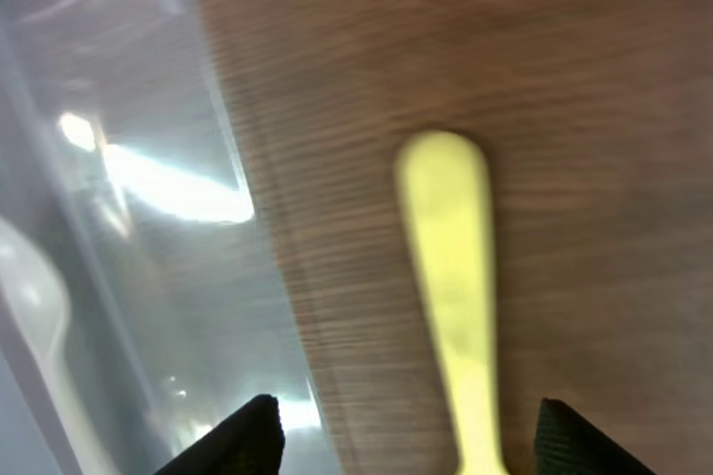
**How far away from the fingertips is the yellow spoon (centimeters)? Answer in JSON.**
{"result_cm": 6.3}

